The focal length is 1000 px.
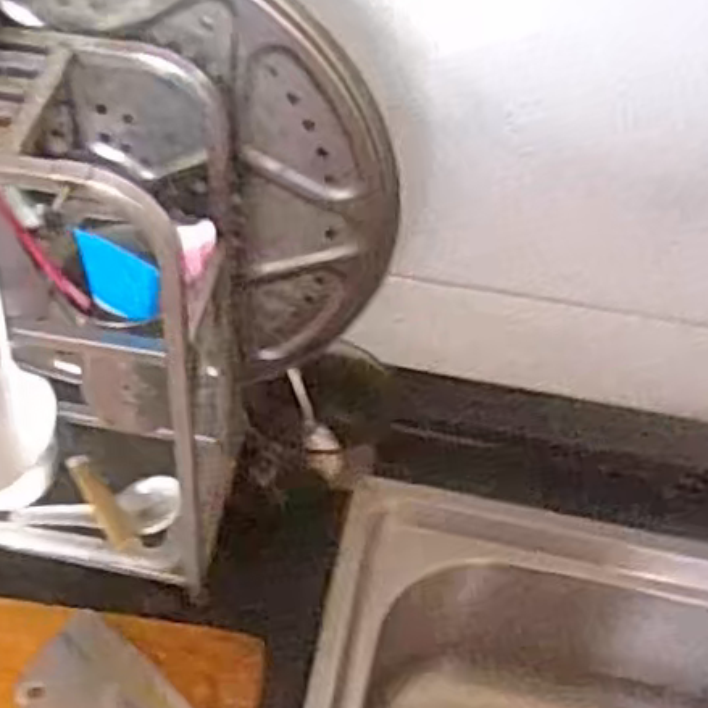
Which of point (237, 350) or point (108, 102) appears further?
point (237, 350)

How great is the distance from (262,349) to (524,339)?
24.3cm

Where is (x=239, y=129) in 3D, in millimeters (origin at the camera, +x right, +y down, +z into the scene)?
(-62, -115, 534)

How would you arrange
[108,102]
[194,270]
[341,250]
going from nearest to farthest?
[194,270]
[108,102]
[341,250]

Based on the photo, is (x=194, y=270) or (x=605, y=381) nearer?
(x=194, y=270)

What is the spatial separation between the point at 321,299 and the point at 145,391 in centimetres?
12.9

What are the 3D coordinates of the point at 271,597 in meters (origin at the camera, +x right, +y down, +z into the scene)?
(-0.059, 0.171, 0.691)

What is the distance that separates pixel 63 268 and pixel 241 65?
0.437 feet

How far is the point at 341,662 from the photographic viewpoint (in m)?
0.66

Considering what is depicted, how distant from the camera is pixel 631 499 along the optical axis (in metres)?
0.80

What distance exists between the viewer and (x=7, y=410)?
1.719 feet

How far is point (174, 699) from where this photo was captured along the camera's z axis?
2.001ft

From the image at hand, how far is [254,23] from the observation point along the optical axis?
491 mm

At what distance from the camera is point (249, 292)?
62.0 cm

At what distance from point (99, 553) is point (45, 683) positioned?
3.70 inches

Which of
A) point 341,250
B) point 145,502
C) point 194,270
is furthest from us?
point 145,502

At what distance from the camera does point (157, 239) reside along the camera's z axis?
0.44 m

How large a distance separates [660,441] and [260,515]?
305 millimetres

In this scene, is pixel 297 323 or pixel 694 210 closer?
pixel 297 323

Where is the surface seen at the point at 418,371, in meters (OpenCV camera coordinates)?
(0.046, 0.016, 0.803)

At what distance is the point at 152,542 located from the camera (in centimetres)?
66.8

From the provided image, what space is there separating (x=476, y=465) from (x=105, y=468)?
292mm

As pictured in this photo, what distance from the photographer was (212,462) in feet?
2.25
